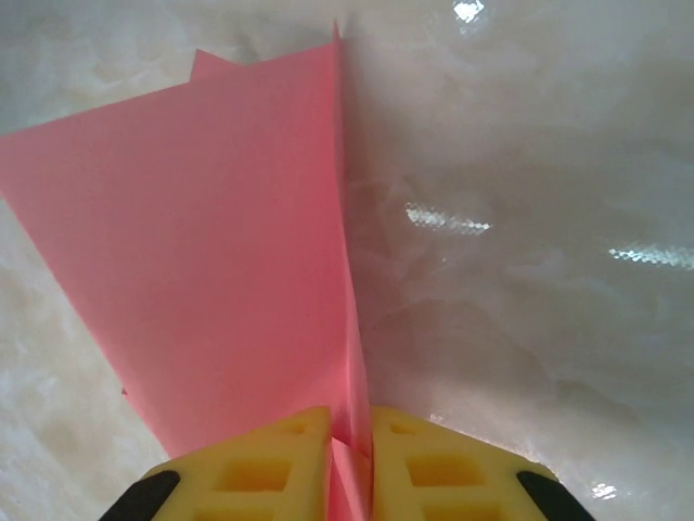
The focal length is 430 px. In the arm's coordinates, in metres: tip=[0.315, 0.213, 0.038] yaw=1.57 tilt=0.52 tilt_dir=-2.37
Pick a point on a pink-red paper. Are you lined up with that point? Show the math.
Pink-red paper: pixel (179, 208)
Spot straight below the gripper: (386, 384)
Gap right in the image ≈ -0.069 m
Gap up in the image ≈ 0.049 m
Image right, in the arm's axes = (cos(yaw), sin(yaw)) = (cos(1.57), sin(1.57)) = (0.001, 1.000)
Image up, in the arm's axes = (-sin(yaw), cos(yaw)) = (-1.000, 0.001)
Move = gap right · image right + gap up · image up = -0.069 · (0.001, 1.000) + 0.049 · (-1.000, 0.001) = (-0.049, -0.069) m
Goal = tip + move = (0.315, 0.213) + (-0.049, -0.069) = (0.266, 0.144) m
Distance to move = √((-0.049)² + (-0.069)²) = 0.085 m
Lined up (within 0.02 m)? 0.085 ≥ 0.02, so no
